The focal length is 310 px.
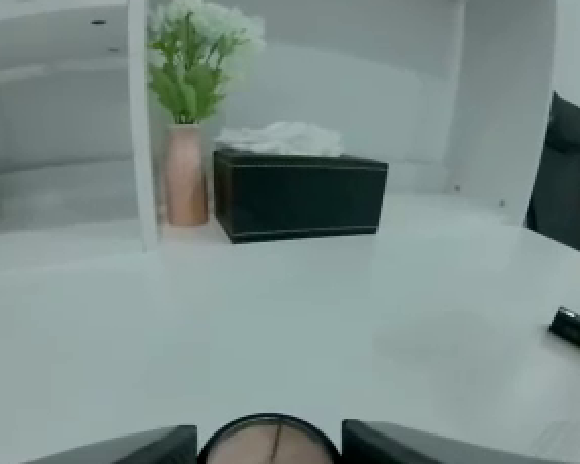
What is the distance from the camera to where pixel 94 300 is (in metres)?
0.21

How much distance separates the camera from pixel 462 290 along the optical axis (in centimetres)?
27.7

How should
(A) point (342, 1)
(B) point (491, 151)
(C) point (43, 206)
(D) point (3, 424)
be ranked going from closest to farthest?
(D) point (3, 424)
(C) point (43, 206)
(A) point (342, 1)
(B) point (491, 151)

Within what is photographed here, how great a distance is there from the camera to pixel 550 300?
0.27 metres

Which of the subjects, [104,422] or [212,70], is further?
[212,70]

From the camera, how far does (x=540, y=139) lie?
1.747ft

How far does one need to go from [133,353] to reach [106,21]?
0.32 meters

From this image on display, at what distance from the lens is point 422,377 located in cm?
16.1

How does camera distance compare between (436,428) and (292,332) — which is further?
(292,332)

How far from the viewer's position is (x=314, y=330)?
0.657 ft

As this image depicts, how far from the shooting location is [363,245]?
368 millimetres

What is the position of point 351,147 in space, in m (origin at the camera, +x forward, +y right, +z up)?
(0.646, 0.128, 0.179)

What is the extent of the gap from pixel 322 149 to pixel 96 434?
396 mm

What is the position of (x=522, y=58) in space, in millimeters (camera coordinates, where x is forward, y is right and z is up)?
(537, 483, 380)

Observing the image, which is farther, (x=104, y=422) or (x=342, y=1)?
(x=342, y=1)

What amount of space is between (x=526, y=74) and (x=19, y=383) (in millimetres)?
873

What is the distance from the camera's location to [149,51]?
32.4cm

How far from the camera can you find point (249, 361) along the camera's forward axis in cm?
16.7

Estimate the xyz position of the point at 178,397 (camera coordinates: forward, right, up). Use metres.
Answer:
(0.135, -0.057, -0.083)

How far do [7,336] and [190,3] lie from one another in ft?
1.22

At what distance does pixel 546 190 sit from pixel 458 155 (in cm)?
36.1

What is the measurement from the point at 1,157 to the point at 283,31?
52.5 cm

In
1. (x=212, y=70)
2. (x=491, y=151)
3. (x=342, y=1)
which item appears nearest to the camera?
(x=212, y=70)
